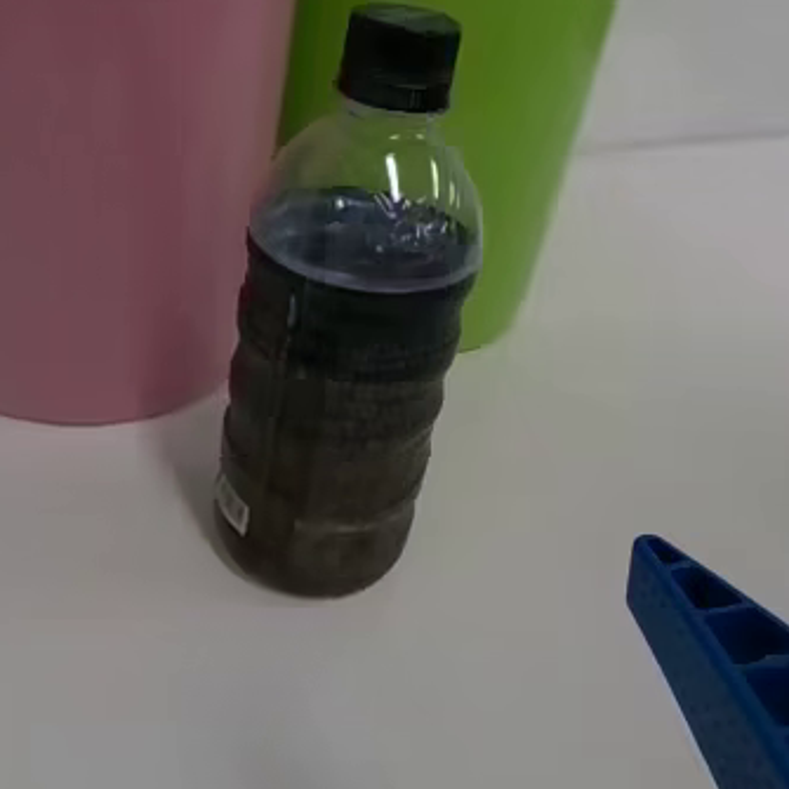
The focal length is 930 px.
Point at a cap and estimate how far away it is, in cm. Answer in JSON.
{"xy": [399, 57], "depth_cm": 23.4}
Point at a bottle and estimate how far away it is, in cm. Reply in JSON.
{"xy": [363, 255], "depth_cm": 24.4}
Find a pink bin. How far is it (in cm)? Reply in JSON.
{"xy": [83, 48], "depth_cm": 28.9}
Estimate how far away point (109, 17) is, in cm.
28.5
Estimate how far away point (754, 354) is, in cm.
48.5
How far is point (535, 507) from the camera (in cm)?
35.7
